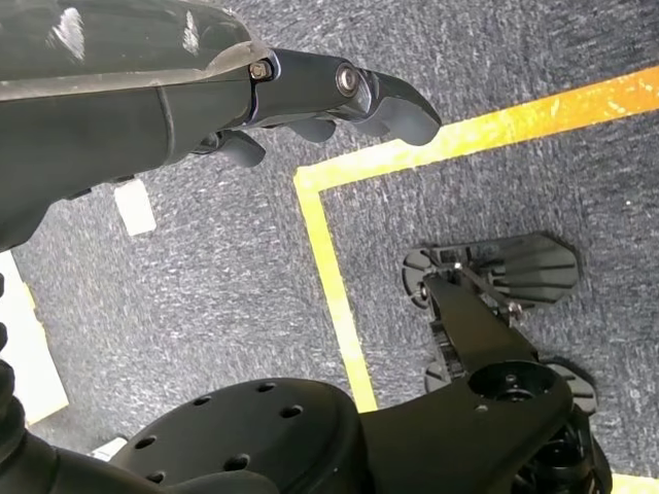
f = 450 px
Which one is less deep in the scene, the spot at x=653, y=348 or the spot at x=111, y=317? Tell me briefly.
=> The spot at x=653, y=348, I think.
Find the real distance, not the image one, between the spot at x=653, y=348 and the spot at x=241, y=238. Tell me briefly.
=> Approximately 67.1 cm.
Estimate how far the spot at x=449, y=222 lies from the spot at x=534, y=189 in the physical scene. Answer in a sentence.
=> It comes to 12.1 cm.
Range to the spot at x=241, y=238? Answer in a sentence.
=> It's about 86.5 cm away.
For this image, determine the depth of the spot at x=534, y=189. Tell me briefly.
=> 57.3 cm or so.
